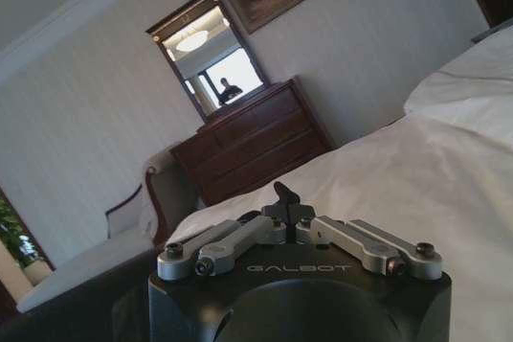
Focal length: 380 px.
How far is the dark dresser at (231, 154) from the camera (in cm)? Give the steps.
True size: about 113.4 cm
Opposite edges: (189, 177), (311, 112)
Apparent size = sqrt((311 - 189)^2 + (177 - 112)^2) = 138 px
Distance from the camera = focal length * true size / apparent size = 380 * 113.4 / 138 = 312.3 cm
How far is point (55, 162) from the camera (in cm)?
377.7
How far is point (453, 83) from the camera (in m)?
1.078
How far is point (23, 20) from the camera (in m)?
3.195
